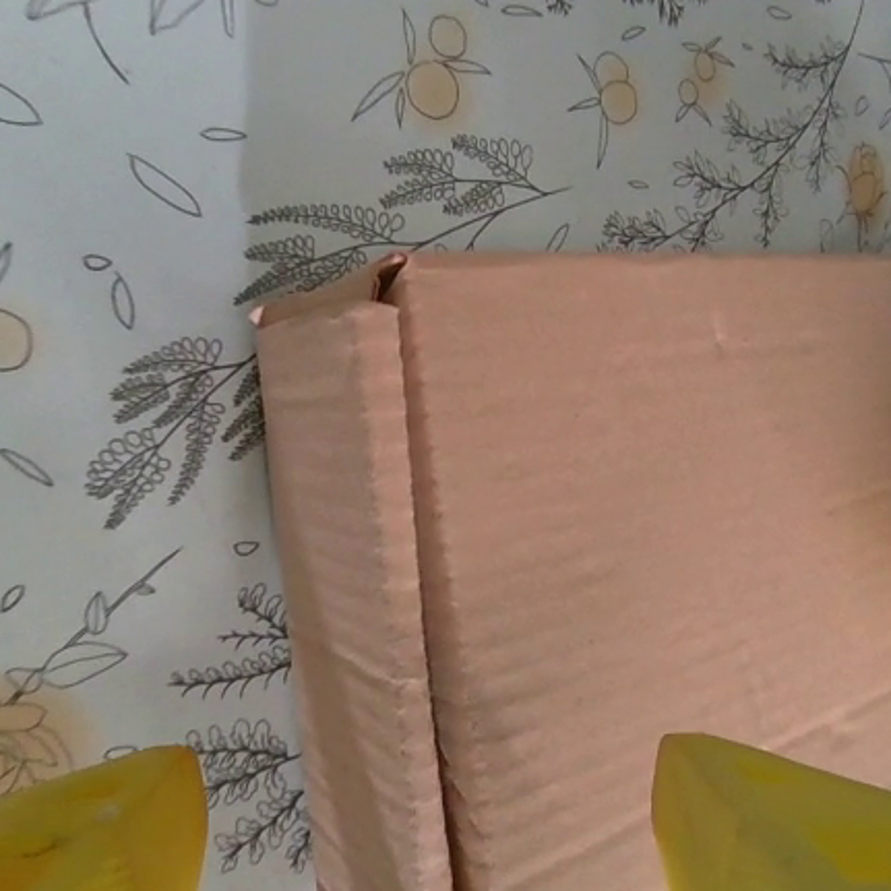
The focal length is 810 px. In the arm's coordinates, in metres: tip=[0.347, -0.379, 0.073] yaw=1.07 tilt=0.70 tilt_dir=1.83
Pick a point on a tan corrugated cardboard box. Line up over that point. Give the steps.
Tan corrugated cardboard box: at (598, 497)
Going straight down, the gripper lands at: (377, 751)
Error right in the image ≈ 0.032 m
Error up in the image ≈ 0.033 m
Image right, in the arm's axes = (cos(yaw), sin(yaw)) = (cos(1.07), sin(1.07)) = (0.480, 0.877)
Image up, in the arm's axes = (-sin(yaw), cos(yaw)) = (-0.877, 0.480)
Move = error right * image right + error up * image up = 0.032 * (0.480, 0.877) + 0.033 * (-0.877, 0.480) = (-0.014, 0.044) m
New position = tip + move = (0.347, -0.379) + (-0.014, 0.044) = (0.333, -0.335) m
Length of the move = sqrt((-0.014)^2 + 0.044^2) = 0.046 m
Lined up to begin with (within 0.02 m)? 0.046 >= 0.02, so no
